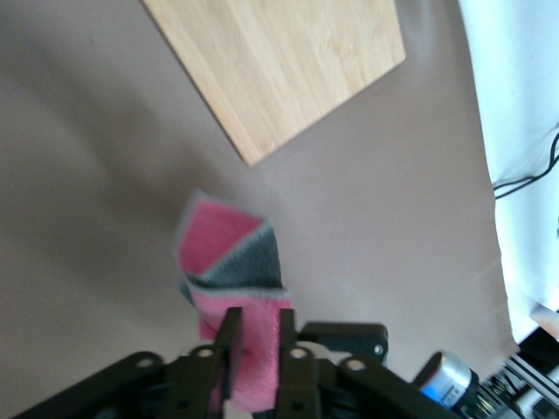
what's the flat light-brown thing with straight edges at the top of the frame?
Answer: a wooden board
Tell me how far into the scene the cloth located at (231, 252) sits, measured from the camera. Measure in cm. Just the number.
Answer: 16.3
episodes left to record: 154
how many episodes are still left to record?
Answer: There are 154 episodes left to record.
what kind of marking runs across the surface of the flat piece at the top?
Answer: wood grain
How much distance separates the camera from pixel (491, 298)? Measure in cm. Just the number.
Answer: 81.9
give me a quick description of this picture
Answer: A black gripper is at a folded pink and grey cloth on a grey-brown surface, with a wooden board at the top and some cables off to the right.
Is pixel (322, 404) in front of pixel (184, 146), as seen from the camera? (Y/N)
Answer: Y
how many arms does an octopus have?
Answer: eight
